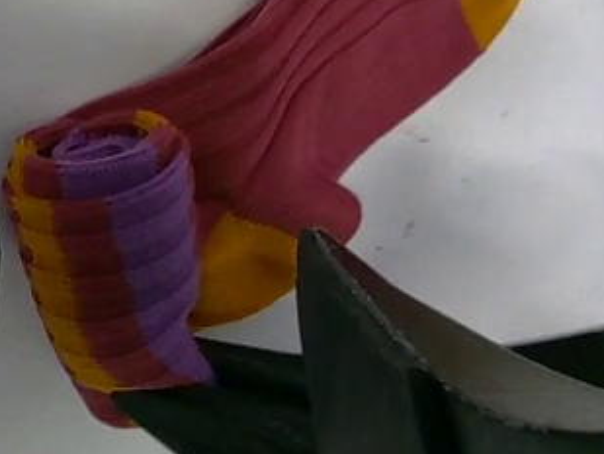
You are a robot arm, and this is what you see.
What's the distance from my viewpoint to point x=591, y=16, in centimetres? Looks like 33.7 cm.
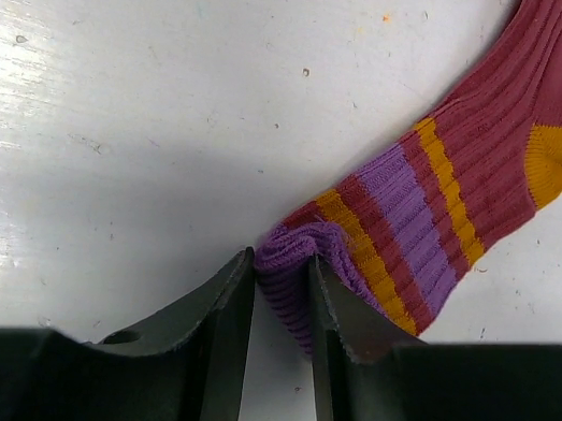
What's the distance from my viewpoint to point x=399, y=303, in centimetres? Looks like 17.2 cm.
